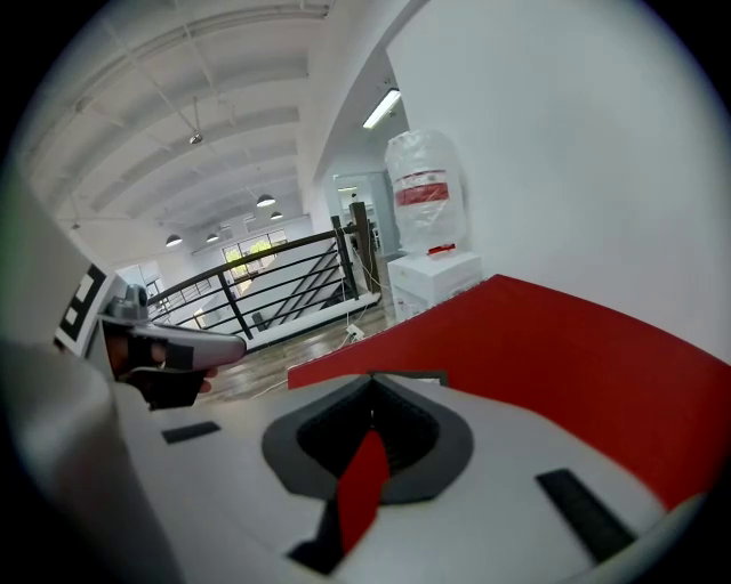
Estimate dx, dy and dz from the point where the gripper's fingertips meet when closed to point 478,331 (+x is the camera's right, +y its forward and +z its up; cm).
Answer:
(26.4, 26.0, -4.4)

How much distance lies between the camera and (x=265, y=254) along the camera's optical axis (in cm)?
167.2

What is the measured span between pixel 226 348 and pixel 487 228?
813 mm

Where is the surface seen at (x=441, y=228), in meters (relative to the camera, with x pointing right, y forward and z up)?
(0.245, 0.550, 0.214)

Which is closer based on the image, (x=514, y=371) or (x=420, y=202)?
(x=514, y=371)

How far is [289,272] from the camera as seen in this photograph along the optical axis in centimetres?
219.4

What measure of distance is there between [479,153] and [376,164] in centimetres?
447.9

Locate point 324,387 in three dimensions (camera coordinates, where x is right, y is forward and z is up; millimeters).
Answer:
(-24, 82, -51)

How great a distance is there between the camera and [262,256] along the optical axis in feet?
5.452

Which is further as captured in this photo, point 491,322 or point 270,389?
point 270,389

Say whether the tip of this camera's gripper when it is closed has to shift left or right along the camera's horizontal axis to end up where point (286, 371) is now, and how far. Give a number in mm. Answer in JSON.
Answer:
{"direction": "left", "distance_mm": 775}

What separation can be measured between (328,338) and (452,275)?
1542 millimetres

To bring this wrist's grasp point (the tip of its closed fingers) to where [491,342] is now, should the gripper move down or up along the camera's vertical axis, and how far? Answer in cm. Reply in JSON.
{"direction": "down", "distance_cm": 6.1}

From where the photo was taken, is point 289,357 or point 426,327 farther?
point 289,357

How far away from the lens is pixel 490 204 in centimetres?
53.7

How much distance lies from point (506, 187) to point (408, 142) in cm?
37.5

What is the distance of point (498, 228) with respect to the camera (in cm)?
54.4

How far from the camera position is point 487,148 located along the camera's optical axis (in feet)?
1.470

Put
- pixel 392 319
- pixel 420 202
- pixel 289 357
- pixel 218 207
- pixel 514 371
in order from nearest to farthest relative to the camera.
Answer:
pixel 514 371 < pixel 420 202 < pixel 289 357 < pixel 392 319 < pixel 218 207

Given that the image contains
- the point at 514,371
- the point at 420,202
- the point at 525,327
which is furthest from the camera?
the point at 420,202

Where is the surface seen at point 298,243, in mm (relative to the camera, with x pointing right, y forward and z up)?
(-786, 1776, 520)

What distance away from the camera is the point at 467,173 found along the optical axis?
564 mm

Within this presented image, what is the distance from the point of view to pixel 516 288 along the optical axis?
483 mm

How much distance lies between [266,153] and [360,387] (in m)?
4.872

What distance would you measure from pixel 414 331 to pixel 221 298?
2420 mm

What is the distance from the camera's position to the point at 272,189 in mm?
3894

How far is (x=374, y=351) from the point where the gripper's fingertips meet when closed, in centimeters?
29.7
